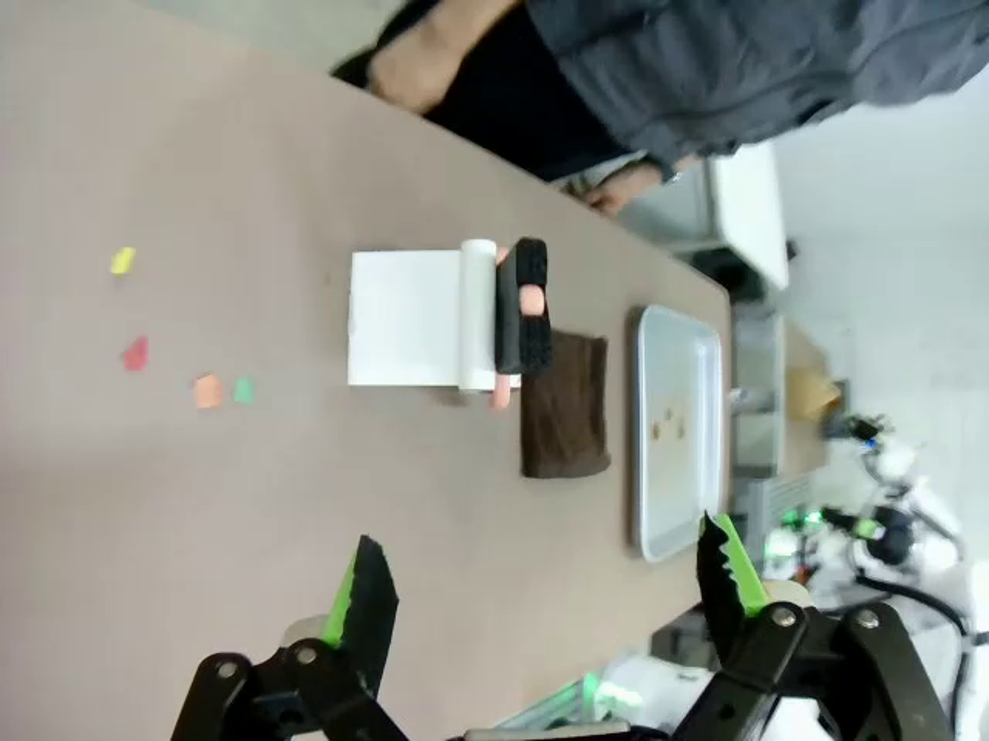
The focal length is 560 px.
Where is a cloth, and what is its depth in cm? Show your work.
Position in the image: (564, 436)
Endpoints: (565, 332), (565, 477)
Size in pixels = 477 - 332 = 145 px
Actual size: about 15.8 cm
Depth = focal length * actual size / size in pixels = 560 * 15.8 / 145 = 61.0 cm
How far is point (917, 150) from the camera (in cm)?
222.9
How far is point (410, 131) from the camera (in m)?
0.448
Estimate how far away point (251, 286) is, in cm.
34.7
